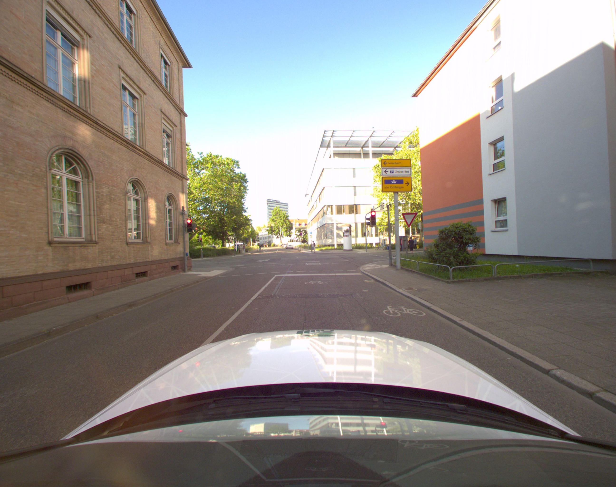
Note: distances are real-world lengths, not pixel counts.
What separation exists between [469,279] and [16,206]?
41.6ft

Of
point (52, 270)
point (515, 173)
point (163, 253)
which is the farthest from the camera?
point (163, 253)

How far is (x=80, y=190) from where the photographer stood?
7714mm

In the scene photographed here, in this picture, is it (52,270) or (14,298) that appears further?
(52,270)

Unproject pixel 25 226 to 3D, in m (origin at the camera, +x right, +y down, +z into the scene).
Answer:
(-7.19, -0.40, 5.77)

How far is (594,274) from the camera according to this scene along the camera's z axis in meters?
7.39

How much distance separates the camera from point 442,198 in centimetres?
1497

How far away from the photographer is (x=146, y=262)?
10.6 m

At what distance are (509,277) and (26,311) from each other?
13.5m

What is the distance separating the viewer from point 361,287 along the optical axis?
8.02 m

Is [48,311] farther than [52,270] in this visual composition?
No

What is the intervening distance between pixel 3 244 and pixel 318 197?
54.4 m

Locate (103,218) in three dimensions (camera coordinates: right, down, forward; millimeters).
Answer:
(-7463, -819, 8235)

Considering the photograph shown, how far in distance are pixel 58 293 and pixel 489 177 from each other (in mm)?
17249

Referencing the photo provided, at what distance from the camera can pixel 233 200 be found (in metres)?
32.1

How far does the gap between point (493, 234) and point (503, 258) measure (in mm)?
1194

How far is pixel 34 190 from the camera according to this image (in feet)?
19.7

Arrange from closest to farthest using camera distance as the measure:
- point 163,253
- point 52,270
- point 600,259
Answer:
point 52,270, point 600,259, point 163,253

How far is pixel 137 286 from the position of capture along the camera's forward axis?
9.26m

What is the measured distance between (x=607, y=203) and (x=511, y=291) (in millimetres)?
4961

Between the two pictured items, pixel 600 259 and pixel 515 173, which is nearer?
pixel 600 259

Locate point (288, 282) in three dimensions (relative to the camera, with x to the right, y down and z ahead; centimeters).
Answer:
(-95, 157, 915)

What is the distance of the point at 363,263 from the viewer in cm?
1627
